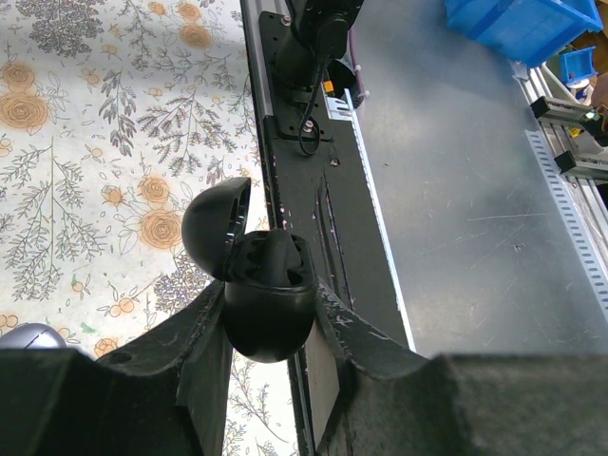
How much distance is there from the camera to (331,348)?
0.082 metres

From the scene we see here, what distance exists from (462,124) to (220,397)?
62.3cm

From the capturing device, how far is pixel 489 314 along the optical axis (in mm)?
498

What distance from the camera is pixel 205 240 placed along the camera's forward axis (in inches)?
3.84

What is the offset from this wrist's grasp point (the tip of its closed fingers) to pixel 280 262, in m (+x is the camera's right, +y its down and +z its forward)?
(0.007, -0.012, -0.046)

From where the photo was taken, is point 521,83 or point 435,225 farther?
point 521,83

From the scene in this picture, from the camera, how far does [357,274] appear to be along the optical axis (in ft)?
1.443

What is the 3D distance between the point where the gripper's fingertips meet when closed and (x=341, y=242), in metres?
0.304

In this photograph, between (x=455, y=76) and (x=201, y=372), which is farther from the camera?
(x=455, y=76)

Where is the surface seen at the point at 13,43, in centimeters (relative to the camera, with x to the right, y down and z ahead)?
(-28.9, -18.5, 38.5)

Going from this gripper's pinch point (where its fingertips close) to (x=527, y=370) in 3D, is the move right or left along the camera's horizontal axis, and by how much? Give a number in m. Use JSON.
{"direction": "right", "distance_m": 0.032}

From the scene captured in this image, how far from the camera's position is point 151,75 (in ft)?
1.437

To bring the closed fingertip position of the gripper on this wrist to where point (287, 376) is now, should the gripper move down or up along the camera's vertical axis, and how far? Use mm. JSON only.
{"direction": "down", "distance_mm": 114}

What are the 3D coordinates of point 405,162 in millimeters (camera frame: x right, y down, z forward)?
(131, -85, 544)

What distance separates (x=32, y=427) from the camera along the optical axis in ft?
0.096

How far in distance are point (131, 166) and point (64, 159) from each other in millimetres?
59

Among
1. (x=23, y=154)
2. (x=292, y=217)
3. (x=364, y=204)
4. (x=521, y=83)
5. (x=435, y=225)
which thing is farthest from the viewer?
(x=521, y=83)

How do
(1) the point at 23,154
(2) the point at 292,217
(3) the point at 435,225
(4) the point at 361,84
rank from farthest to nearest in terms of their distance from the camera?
(4) the point at 361,84 > (3) the point at 435,225 > (2) the point at 292,217 > (1) the point at 23,154

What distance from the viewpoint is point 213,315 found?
0.324 feet

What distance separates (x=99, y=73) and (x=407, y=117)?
39.8 cm

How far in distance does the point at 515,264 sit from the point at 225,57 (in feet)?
1.496

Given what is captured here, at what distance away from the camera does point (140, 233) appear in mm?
363

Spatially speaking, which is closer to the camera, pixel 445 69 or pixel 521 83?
pixel 445 69

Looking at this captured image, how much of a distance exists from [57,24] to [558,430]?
1.734 ft

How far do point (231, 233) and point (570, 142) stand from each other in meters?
0.814

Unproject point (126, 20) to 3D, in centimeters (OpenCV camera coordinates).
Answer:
(-20.3, -23.8, 45.4)

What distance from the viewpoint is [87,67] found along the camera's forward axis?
409 millimetres
